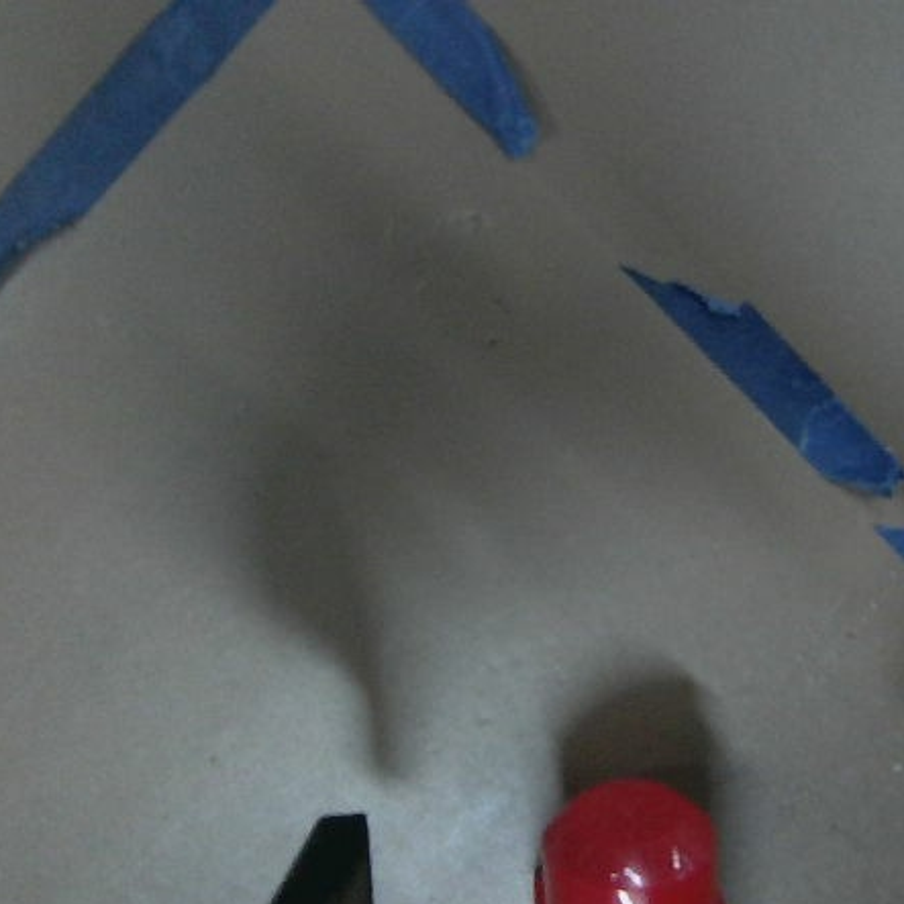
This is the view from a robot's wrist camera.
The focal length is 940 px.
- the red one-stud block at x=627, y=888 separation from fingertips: 23 mm
